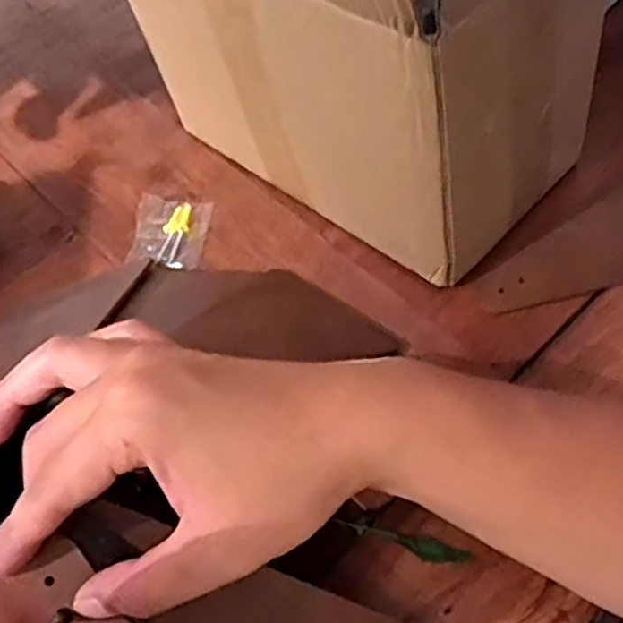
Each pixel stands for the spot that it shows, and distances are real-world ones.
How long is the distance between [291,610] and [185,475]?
94 millimetres

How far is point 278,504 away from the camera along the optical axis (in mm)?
250

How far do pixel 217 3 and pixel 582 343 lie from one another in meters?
0.275

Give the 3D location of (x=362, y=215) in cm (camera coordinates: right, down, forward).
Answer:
(3.3, -5.8, 42.2)

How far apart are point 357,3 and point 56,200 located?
312 millimetres

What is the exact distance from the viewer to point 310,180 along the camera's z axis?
17.29 inches

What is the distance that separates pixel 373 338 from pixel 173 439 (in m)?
0.184

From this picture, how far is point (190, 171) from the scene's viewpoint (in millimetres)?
524

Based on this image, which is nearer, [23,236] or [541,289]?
[541,289]

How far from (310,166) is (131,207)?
15.0cm

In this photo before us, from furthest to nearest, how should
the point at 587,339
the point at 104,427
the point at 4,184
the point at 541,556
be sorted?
the point at 4,184 → the point at 587,339 → the point at 541,556 → the point at 104,427

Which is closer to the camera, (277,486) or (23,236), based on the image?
(277,486)

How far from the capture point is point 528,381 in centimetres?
38.9

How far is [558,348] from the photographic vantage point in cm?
39.5

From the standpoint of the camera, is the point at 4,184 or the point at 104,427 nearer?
the point at 104,427

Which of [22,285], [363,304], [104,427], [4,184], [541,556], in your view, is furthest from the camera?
[4,184]

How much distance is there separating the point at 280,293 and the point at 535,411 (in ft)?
0.642

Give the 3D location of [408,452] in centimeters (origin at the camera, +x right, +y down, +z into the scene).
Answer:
(3.8, 5.4, 26.1)

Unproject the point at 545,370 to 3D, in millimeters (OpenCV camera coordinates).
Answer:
(137, 35, 388)

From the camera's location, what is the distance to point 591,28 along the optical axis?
37.5 centimetres

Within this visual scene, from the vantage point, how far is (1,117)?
0.586 m

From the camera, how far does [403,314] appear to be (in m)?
0.423

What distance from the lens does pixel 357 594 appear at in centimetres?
33.6
